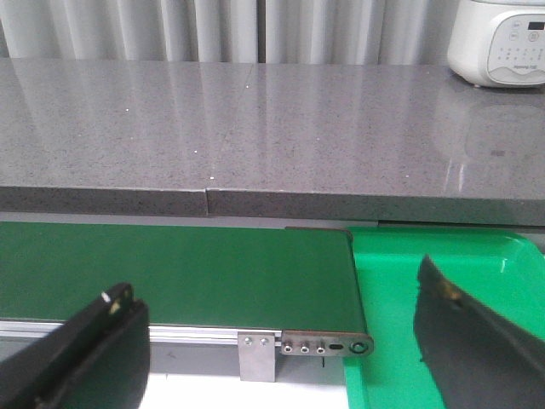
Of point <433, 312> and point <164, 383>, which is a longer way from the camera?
point <164, 383>
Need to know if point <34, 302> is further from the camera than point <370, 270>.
nope
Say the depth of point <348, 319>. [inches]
roughly 15.2 inches
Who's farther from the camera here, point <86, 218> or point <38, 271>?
point <86, 218>
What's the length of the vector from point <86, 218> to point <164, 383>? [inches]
roughly 10.0 inches
